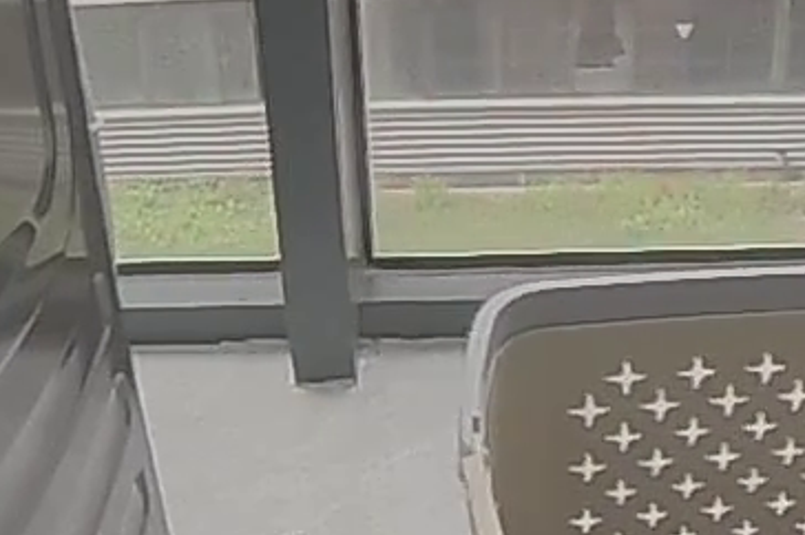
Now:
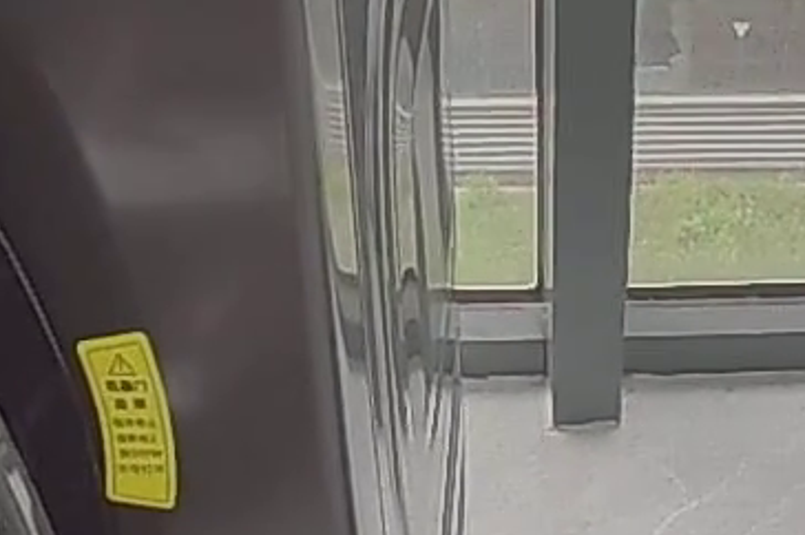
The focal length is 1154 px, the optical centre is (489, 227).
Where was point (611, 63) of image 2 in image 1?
[313, 40]
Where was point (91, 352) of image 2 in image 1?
out of view
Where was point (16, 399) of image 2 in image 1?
out of view
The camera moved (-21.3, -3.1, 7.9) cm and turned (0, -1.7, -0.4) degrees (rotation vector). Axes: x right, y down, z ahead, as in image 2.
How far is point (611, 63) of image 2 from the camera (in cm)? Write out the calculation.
Same point in image 1: (313, 40)
Lens distortion: small
Corrected for the turn = (313, 40) rotated by (0, 1.7, 0.4) degrees = (349, 40)
Parallax in x = 349 - 611 = -262 px
Pixels from centre = 349 - 489 = -140 px
Depth = (focal length · move right - pixels from centre · move ahead) / parallax = (1154 · (-21.3) - (-140) · 7.9) / (-262) = (-24580.2 - (-1106)) / (-262) = -23474.2 / (-262) = 89.6 cm
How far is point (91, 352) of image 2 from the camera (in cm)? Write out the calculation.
Same point in image 1: out of view, so can't triangulate
Depth ≈ 26.7 cm
